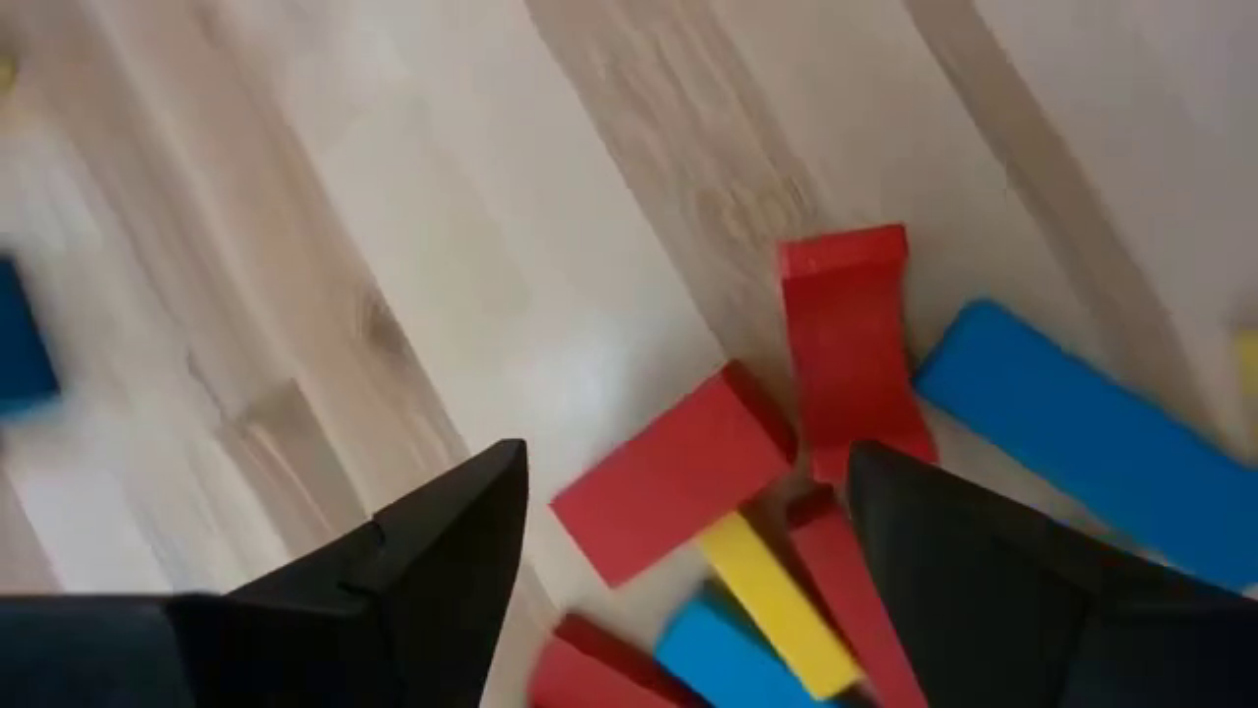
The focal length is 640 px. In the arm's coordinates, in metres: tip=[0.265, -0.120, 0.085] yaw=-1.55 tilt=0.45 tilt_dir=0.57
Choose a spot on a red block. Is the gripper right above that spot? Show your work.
Red block: at (714, 449)
Going straight down, the gripper lands at: (729, 442)
Error right in the image ≈ -0.004 m
Error up in the image ≈ -0.002 m
Image right, in the arm's axes = (cos(yaw), sin(yaw)) = (cos(-1.55), sin(-1.55)) = (0.021, -1.000)
Image up, in the arm's axes = (-sin(yaw), cos(yaw)) = (1.000, 0.021)
Move = error right × image right + error up × image up = -0.004 × (0.021, -1.000) + (-0.002) × (1.000, 0.021) = (-0.002, 0.004) m
Goal = tip + move = (0.265, -0.120) + (-0.002, 0.004) = (0.263, -0.116) m
Distance to move = √((-0.002)² + 0.004²) = 0.004 m
Lined up (within 0.02 m)? 0.004 < 0.02, so yes
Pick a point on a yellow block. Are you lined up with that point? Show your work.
Yellow block: at (793, 626)
Going straight down, the gripper lands at: (729, 442)
Error right in the image ≈ 0.015 m
Error up in the image ≈ -0.051 m
Image right, in the arm's axes = (cos(yaw), sin(yaw)) = (cos(-1.55), sin(-1.55)) = (0.021, -1.000)
Image up, in the arm's axes = (-sin(yaw), cos(yaw)) = (1.000, 0.021)
Move = error right × image right + error up × image up = 0.015 × (0.021, -1.000) + (-0.051) × (1.000, 0.021) = (-0.051, -0.016) m
Goal = tip + move = (0.265, -0.120) + (-0.051, -0.016) = (0.214, -0.136) m
Distance to move = √((-0.051)² + (-0.016)²) = 0.053 m
Lined up (within 0.02 m)? 0.053 ≥ 0.02, so no
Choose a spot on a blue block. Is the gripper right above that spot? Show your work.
Blue block: at (1089, 435)
Going straight down, the gripper lands at: (729, 442)
Error right in the image ≈ 0.089 m
Error up in the image ≈ 0.001 m
Image right, in the arm's axes = (cos(yaw), sin(yaw)) = (cos(-1.55), sin(-1.55)) = (0.021, -1.000)
Image up, in the arm's axes = (-sin(yaw), cos(yaw)) = (1.000, 0.021)
Move = error right × image right + error up × image up = 0.089 × (0.021, -1.000) + 0.001 × (1.000, 0.021) = (0.003, -0.089) m
Goal = tip + move = (0.265, -0.120) + (0.003, -0.089) = (0.268, -0.209) m
Distance to move = √(0.003² + (-0.089)²) = 0.089 m
Lined up (within 0.02 m)? 0.089 ≥ 0.02, so no
